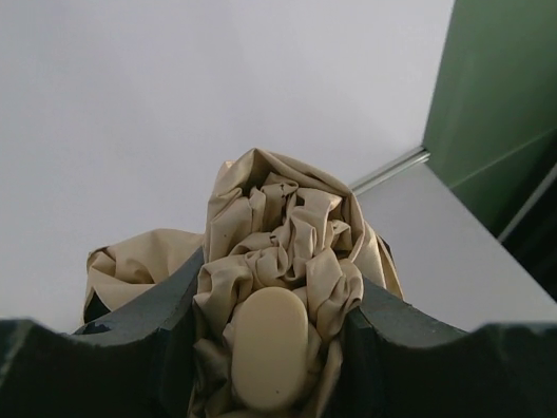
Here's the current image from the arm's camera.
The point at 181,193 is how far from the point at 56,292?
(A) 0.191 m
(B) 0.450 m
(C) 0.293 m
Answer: (C) 0.293 m
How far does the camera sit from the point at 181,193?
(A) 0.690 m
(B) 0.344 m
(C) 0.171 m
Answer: (A) 0.690 m
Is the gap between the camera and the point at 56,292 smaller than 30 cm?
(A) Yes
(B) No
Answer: (B) No
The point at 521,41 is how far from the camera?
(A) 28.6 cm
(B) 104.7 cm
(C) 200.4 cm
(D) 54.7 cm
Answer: (B) 104.7 cm
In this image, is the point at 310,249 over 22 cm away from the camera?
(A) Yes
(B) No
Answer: (B) No
